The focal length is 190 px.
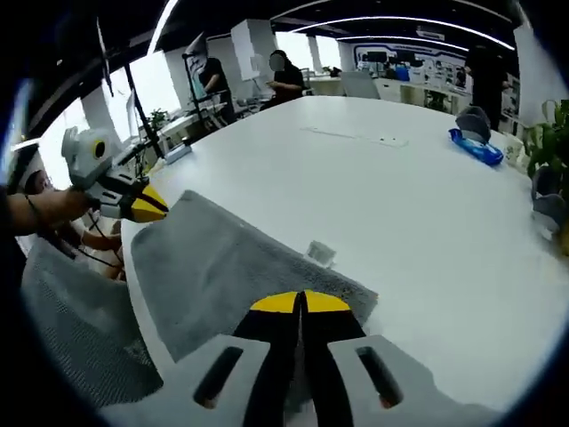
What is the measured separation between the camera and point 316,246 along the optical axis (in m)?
0.201

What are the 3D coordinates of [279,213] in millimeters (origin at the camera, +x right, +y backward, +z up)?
(-22, -262, -8)

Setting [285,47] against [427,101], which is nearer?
[427,101]

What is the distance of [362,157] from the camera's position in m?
0.346

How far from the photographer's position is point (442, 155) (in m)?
0.313

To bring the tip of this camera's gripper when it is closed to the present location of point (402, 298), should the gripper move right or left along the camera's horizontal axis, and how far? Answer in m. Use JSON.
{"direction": "right", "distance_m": 0.089}

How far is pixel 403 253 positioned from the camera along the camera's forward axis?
0.176m

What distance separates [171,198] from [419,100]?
4.922 metres

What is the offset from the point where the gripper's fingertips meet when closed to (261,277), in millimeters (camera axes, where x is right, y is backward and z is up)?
(-46, -56, -17)

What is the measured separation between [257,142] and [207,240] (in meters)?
0.349

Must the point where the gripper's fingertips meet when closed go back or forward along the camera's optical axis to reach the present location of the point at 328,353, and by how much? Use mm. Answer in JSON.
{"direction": "back", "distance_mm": 78}

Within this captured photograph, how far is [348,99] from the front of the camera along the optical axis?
85.1cm

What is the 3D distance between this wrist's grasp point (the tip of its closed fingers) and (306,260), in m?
0.062

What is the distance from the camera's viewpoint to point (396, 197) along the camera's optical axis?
0.243m

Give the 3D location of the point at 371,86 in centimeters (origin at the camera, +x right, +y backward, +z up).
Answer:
(61.2, -119.5, 96.7)

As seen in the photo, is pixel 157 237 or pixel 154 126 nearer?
pixel 157 237

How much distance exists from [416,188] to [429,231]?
3.55 inches

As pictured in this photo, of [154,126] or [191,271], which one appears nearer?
[191,271]

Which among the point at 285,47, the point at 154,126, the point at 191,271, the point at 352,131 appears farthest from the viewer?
the point at 285,47

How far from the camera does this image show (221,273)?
195 mm

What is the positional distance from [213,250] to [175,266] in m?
0.066

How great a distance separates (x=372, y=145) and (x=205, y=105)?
221.9cm

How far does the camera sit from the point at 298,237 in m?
0.224

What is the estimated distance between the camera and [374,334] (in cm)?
12.2

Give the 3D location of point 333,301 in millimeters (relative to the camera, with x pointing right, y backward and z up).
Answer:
(21, -89, -50)

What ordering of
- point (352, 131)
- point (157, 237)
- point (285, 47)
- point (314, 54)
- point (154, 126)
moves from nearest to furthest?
point (157, 237) → point (352, 131) → point (154, 126) → point (285, 47) → point (314, 54)

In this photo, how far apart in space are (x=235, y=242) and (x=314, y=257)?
0.333ft
